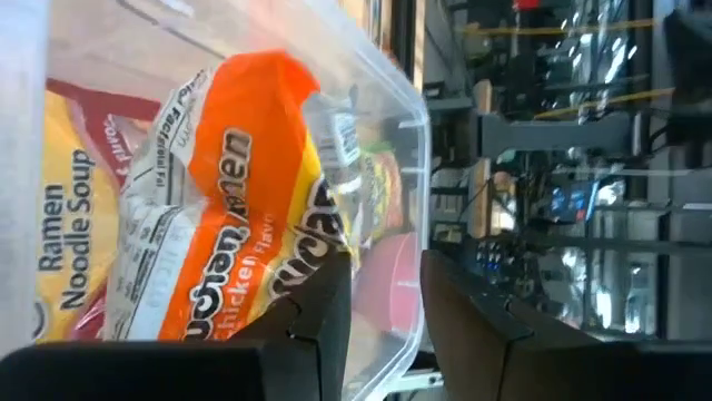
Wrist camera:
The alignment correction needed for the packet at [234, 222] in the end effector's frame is 49 millimeters to the left and 12 millimeters up.
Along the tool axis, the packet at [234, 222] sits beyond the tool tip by 7 millimeters.
